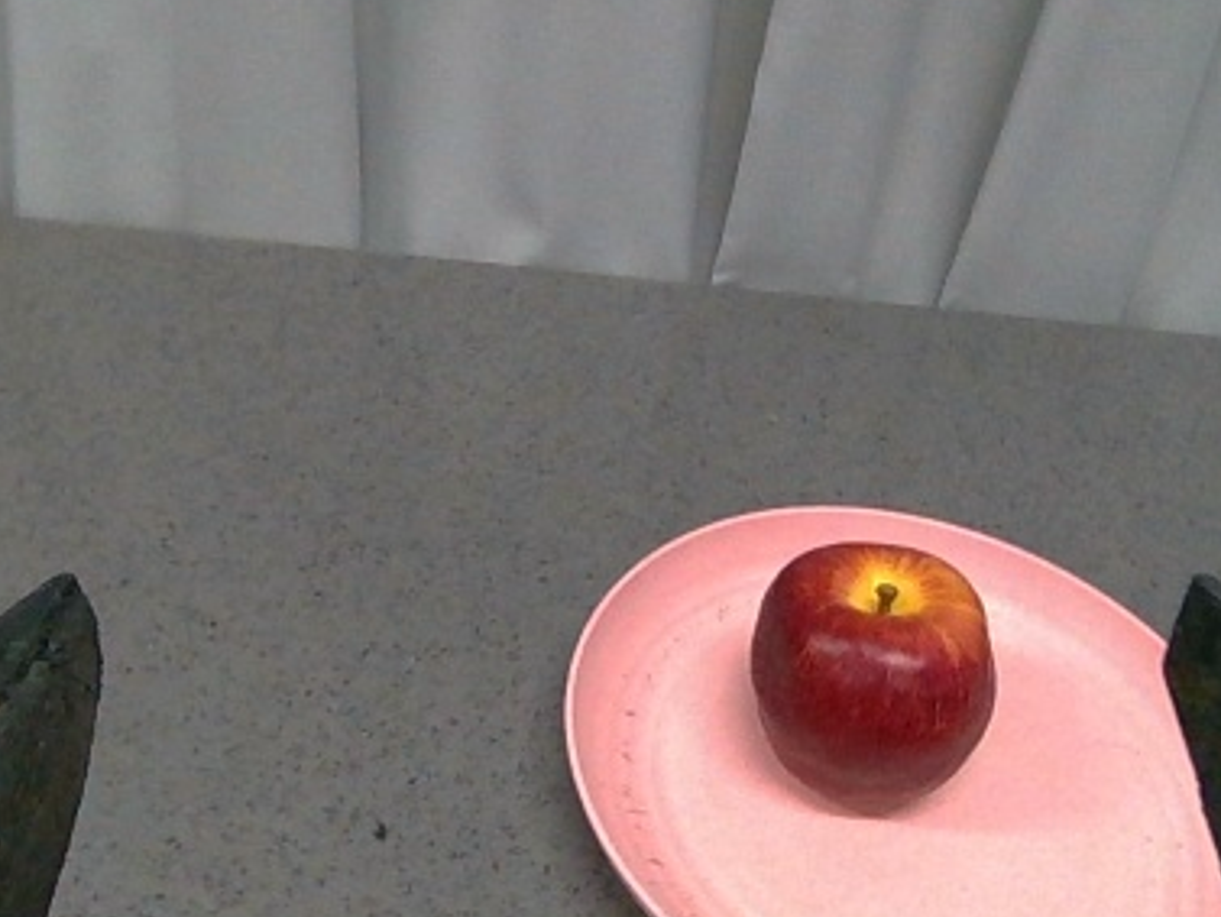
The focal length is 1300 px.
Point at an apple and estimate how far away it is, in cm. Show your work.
Location: (872, 669)
Endpoints: (874, 542), (874, 808)
Size in pixels = 808 - 542 = 266 px
Actual size: about 8.4 cm
Depth = focal length * actual size / size in pixels = 1300 * 8.4 / 266 = 41.1 cm
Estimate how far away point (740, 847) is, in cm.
41.2
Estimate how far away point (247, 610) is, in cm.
50.0
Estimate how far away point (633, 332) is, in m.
0.697
